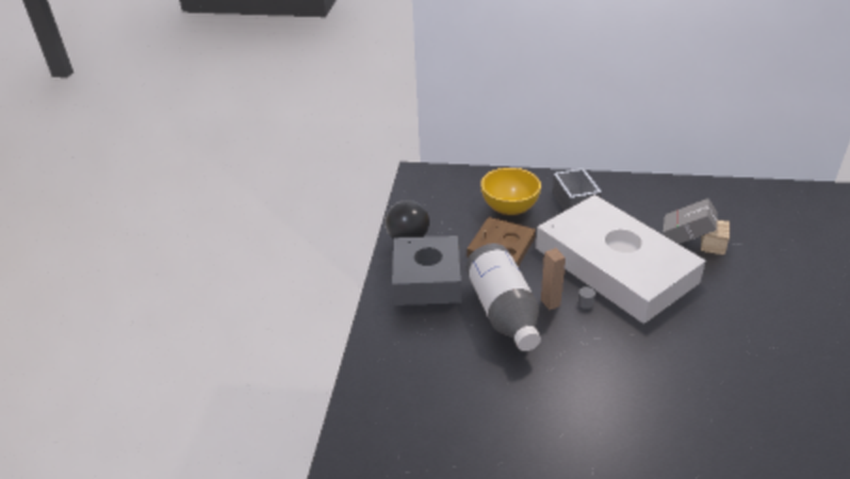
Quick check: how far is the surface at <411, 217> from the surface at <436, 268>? About 4 inches.
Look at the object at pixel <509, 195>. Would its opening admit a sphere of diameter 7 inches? No.
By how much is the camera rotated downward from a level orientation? About 39 deg.
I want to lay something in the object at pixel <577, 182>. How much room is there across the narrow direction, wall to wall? About 2 inches.
